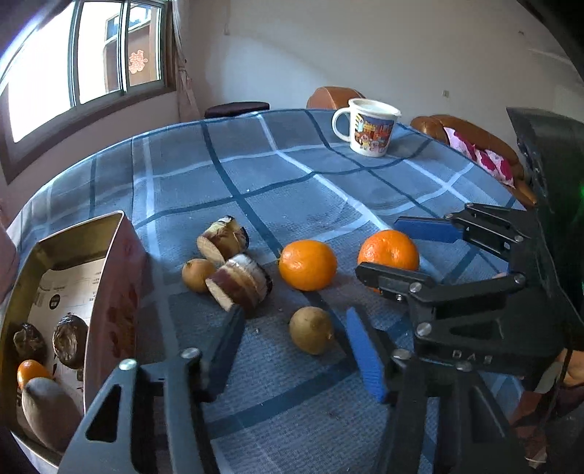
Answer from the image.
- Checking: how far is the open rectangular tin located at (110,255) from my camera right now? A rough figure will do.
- 11 centimeters
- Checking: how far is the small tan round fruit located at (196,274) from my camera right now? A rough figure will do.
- 14 centimeters
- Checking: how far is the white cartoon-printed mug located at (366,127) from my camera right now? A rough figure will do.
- 33 centimeters
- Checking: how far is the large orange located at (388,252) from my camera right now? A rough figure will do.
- 15 centimeters
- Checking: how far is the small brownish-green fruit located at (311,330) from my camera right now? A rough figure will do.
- 12 centimeters
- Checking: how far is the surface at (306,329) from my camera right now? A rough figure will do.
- 12 centimeters
